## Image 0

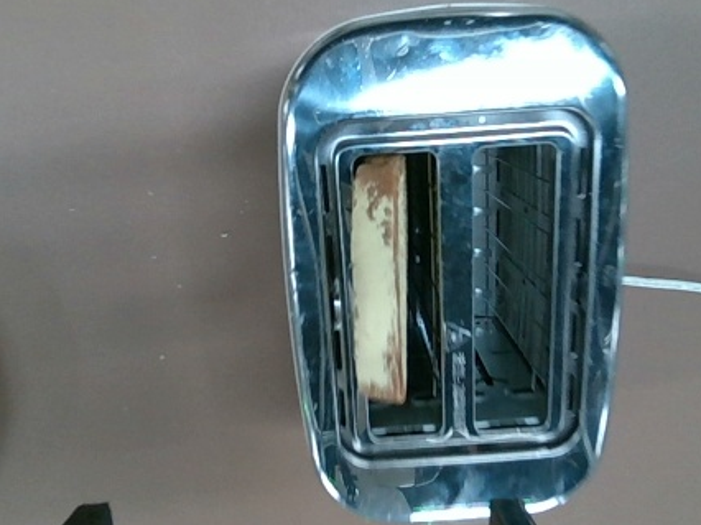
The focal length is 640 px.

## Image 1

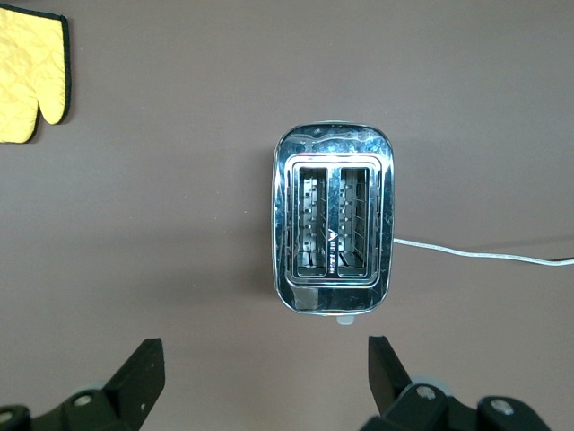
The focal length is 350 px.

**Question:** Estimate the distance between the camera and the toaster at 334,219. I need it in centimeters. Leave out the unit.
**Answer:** 43.9

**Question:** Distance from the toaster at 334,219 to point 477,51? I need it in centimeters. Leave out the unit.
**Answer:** 41.6

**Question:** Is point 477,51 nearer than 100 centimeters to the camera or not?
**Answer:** yes

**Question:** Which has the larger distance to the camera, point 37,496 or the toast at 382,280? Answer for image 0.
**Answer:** point 37,496

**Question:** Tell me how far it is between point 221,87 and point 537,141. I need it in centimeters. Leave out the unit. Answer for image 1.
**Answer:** 55.7

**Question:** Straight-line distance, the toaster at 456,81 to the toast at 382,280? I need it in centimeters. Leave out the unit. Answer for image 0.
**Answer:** 8.9

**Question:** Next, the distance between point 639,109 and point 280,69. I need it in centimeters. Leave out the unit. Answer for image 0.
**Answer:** 25.0

